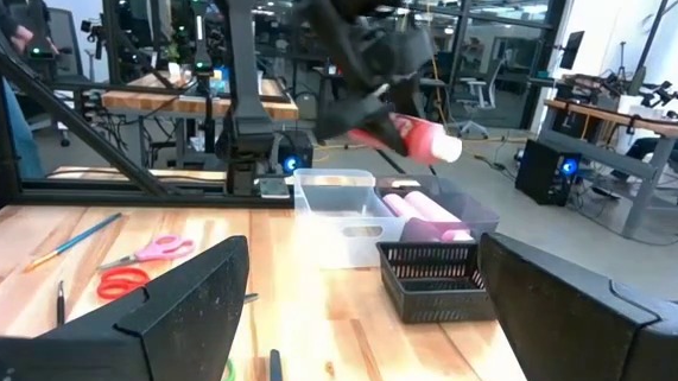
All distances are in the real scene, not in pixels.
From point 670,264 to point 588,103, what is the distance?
4.996 ft

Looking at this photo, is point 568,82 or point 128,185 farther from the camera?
point 568,82

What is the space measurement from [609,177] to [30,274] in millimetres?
4131

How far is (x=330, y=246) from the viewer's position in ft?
1.707

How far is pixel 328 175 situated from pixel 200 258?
593 millimetres

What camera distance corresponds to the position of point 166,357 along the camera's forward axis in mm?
67

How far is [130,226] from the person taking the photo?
58.5cm

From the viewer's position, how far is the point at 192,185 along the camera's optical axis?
702 millimetres

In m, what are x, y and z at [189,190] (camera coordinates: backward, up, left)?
(-0.685, 0.000, 0.264)

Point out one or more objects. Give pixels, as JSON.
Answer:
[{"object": "clear tub", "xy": [339, 210]}]

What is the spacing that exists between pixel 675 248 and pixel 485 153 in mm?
2235

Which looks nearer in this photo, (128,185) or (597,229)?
(128,185)

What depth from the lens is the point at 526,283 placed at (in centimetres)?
9.1

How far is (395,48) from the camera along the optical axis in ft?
1.342

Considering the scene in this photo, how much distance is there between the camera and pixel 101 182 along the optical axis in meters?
0.678

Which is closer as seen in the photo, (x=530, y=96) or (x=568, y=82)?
(x=568, y=82)

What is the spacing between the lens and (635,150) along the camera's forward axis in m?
3.250

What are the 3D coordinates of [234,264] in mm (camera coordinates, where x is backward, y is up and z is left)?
(-95, -18, 26)
